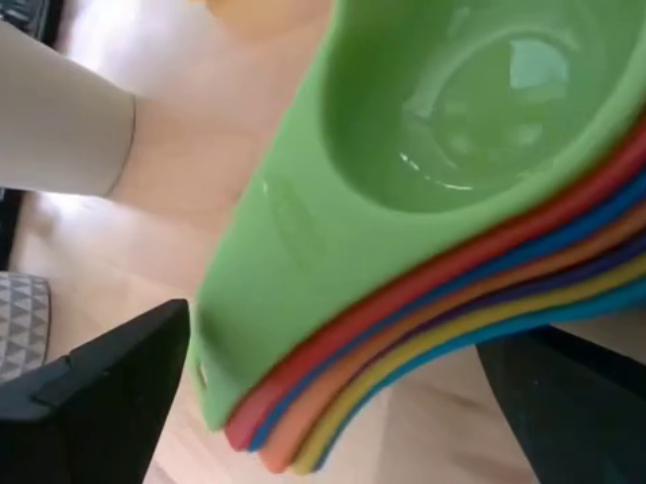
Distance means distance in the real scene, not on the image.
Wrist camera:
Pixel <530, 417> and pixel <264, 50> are 20.8 cm apart.
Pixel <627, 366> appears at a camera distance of 7.4 cm.
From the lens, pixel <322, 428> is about 10.1 cm away.
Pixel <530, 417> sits 8.7 cm from the camera.
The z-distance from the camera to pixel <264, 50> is 22.8 cm.
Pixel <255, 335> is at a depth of 9.9 cm.
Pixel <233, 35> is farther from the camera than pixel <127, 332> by 17.3 cm.
